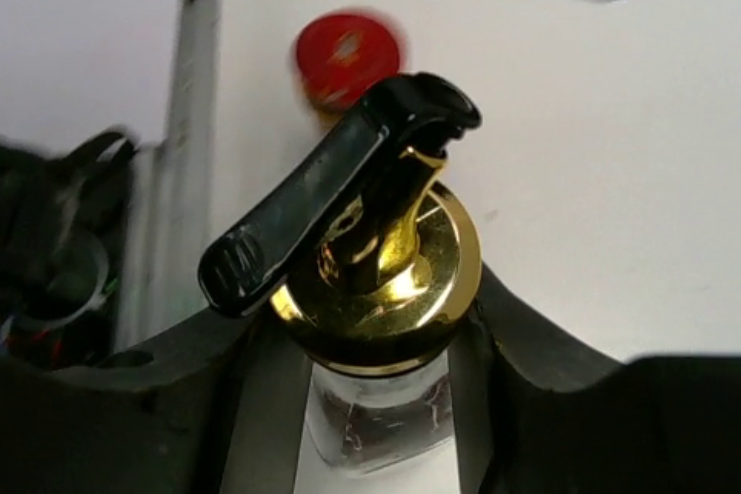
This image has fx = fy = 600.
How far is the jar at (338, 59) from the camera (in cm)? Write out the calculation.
Physical size ≈ 6.4 cm
Endpoints: (302, 90), (386, 20)
Apparent size = √((386 - 302)² + (90 - 20)²) = 109 px
Distance from the camera = focal length · physical size / apparent size = 600 · 6.4 / 109 = 35.2 cm
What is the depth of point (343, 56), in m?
0.340
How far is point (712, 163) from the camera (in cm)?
45.9
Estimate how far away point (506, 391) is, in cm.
6.4
